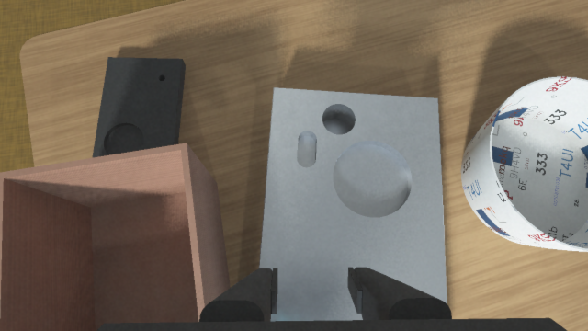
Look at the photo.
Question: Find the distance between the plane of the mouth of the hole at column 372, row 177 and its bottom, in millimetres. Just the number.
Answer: 8

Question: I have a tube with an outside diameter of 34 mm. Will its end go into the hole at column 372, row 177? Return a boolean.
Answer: true

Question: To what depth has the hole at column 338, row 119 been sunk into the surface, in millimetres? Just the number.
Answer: 26

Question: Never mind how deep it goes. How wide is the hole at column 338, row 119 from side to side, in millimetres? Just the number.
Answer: 23

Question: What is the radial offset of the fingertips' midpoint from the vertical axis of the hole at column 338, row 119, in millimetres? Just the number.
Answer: 105

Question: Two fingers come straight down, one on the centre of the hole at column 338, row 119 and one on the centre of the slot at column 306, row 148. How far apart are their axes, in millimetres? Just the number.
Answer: 31

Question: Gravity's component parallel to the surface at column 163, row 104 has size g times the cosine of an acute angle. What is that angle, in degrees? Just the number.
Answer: 90

